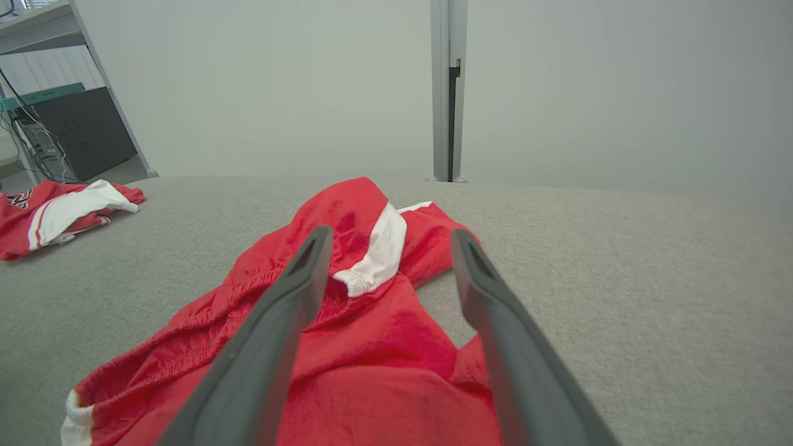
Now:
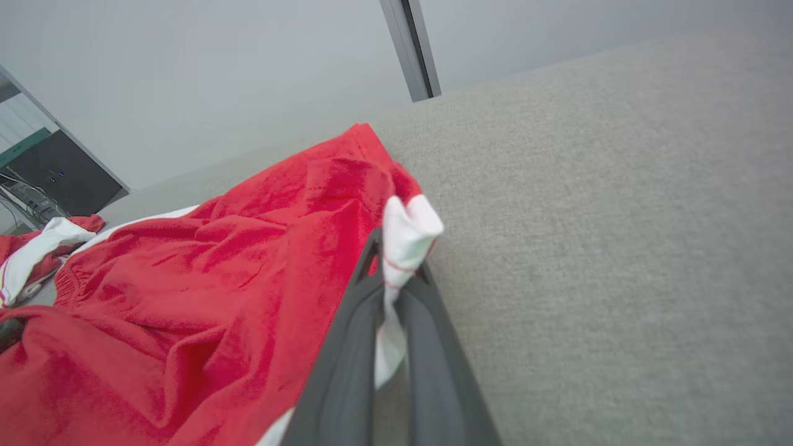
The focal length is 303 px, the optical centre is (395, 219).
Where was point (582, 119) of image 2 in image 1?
[572, 241]
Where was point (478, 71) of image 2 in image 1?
[496, 168]
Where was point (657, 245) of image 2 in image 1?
[605, 346]
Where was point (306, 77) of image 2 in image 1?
[352, 128]
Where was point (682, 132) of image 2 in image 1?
[639, 272]
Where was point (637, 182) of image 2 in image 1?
[601, 299]
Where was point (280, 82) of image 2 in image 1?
[328, 124]
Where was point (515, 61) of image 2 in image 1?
[528, 170]
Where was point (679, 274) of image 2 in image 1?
[616, 368]
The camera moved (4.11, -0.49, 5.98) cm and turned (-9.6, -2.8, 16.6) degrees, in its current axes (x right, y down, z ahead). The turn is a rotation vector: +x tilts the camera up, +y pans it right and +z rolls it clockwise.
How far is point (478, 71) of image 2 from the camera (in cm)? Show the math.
Same point in image 1: (496, 168)
Lens distortion: small
Without the rotation = (496, 168) rotated by (9.6, 2.8, -16.6) degrees = (490, 82)
Disparity in x = 490 − 478 = 12 px
Pixels from centre = 490 − 395 = 95 px
Depth = (focal length × move right − pixels from centre × move ahead) ÷ disparity = (303 × 4.11 − 95 × 5.98) ÷ 12 = (1245.33 − 568.1) ÷ 12 = 677.23 ÷ 12 = 56.4 cm
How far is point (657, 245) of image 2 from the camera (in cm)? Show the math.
Same point in image 1: (605, 346)
Lens distortion: small
Without the rotation = (605, 346) rotated by (9.6, 2.8, -16.6) degrees = (640, 228)
Disparity in x = 640 − 657 = -17 px
Pixels from centre = 640 − 395 = 245 px
Depth = (focal length × move right − pixels from centre × move ahead) ÷ disparity = (303 × 4.11 − 245 × 5.98) ÷ (-17) = (1245.33 − 1465.1) ÷ (-17) = -219.77 ÷ (-17) = 12.9 cm
